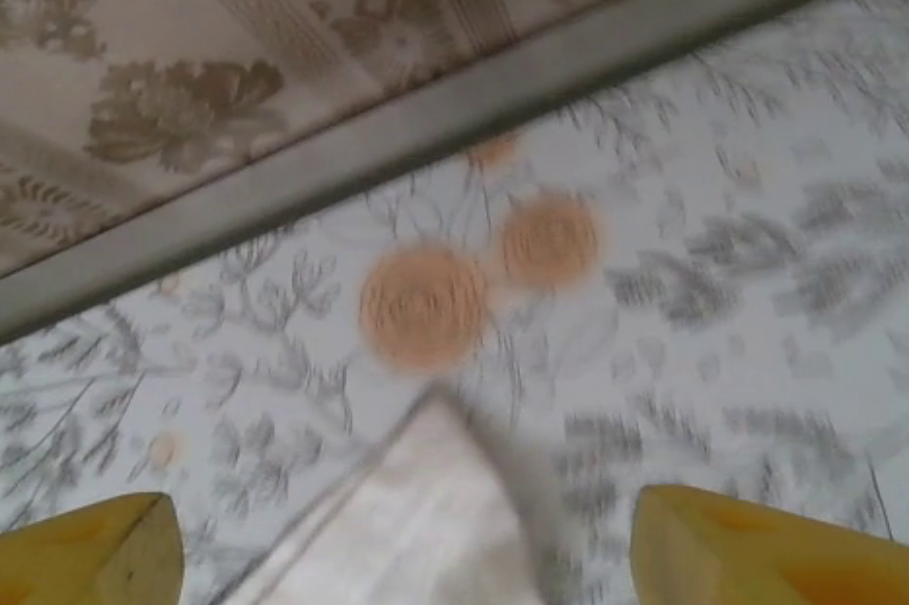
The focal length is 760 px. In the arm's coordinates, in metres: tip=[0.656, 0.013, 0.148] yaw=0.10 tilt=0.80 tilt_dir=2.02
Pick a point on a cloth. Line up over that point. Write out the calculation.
Cloth: at (398, 594)
Going straight down, the gripper lands at: (553, 493)
Error right in the image ≈ -0.044 m
Error up in the image ≈ -0.026 m
Image right, in the arm's axes = (cos(yaw), sin(yaw)) = (cos(0.10), sin(0.10)) = (0.995, 0.100)
Image up, in the arm's axes = (-sin(yaw), cos(yaw)) = (-0.100, 0.995)
Move = error right * image right + error up * image up = -0.044 * (0.995, 0.100) + (-0.026) * (-0.100, 0.995) = (-0.041, -0.030) m
New position = tip + move = (0.656, 0.013) + (-0.041, -0.030) = (0.615, -0.017) m
Distance to move = sqrt((-0.041)^2 + (-0.030)^2) = 0.051 m
Lined up before moving (within 0.02 m)? 0.051 >= 0.02, so no
